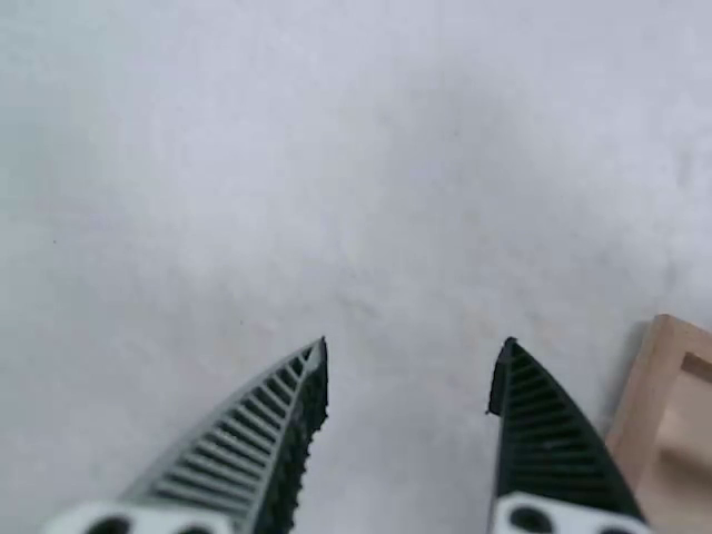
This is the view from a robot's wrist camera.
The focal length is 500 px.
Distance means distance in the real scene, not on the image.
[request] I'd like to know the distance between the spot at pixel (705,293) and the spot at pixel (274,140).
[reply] 0.149 metres.
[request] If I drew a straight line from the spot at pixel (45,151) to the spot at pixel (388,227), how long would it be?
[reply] 0.115 metres.
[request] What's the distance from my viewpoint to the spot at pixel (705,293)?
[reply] 0.163 metres.
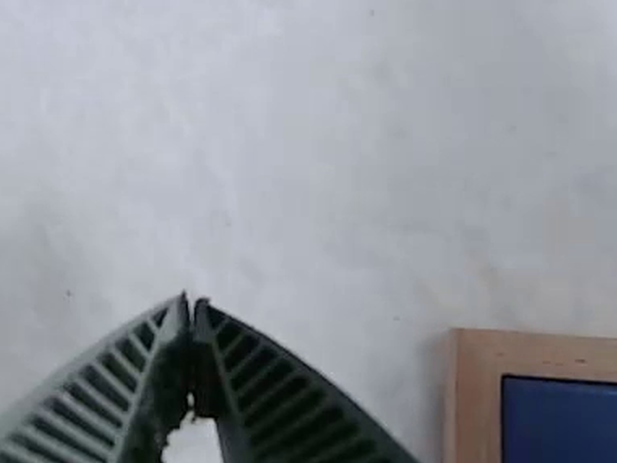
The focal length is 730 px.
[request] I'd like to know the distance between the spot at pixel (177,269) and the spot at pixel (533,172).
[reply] 0.083 metres.
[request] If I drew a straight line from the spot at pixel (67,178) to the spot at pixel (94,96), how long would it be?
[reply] 0.020 metres.
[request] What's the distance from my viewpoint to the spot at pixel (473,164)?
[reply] 0.171 metres.
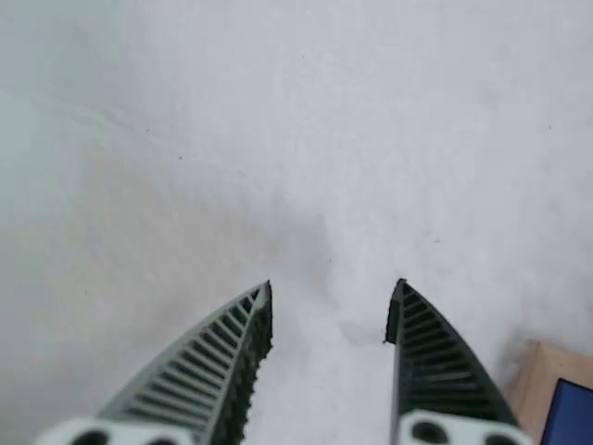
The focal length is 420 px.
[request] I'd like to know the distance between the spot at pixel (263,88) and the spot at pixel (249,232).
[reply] 0.053 metres.
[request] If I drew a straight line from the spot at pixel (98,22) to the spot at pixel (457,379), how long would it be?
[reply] 0.164 metres.
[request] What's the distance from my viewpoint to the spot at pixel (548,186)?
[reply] 0.152 metres.
